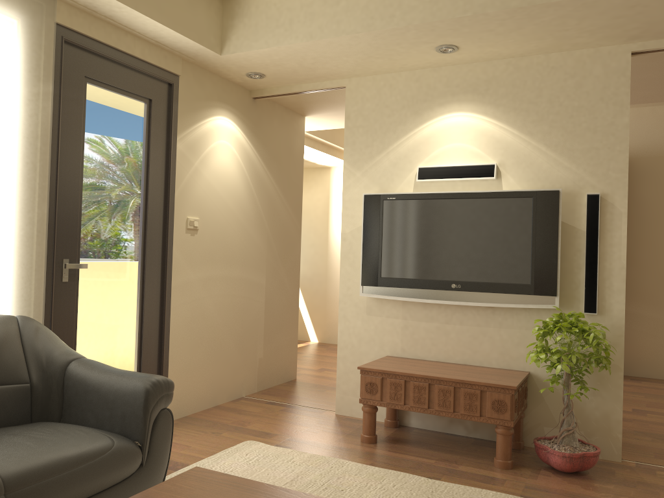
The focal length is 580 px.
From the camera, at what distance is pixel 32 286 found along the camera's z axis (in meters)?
3.10

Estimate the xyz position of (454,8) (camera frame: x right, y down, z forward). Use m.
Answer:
(0.70, -1.38, 3.30)

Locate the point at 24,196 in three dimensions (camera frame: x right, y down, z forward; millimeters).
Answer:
(-1630, -277, 3047)

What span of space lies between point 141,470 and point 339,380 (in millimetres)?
2157

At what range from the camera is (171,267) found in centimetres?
408

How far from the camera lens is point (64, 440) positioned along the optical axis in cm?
224

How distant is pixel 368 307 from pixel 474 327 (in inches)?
31.6

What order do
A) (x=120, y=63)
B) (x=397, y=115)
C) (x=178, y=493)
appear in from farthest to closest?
(x=397, y=115), (x=120, y=63), (x=178, y=493)

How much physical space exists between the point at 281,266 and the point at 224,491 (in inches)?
145

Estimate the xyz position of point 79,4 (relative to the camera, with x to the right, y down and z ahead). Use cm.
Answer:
(-144, -139, 327)

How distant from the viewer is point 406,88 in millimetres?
4248

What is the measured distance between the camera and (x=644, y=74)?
4148 millimetres

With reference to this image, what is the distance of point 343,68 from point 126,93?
5.05 ft

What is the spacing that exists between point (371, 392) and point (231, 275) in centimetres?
162

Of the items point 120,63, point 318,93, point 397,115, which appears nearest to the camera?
point 120,63

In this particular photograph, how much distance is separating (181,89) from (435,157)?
74.3 inches

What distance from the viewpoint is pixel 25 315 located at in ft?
10.1

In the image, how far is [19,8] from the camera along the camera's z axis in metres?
3.00

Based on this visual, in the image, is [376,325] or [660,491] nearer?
[660,491]

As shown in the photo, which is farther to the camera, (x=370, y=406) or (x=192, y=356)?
(x=192, y=356)

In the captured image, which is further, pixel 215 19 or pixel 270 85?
pixel 270 85

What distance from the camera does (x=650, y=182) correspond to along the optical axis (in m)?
6.36

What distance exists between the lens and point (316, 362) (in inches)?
261
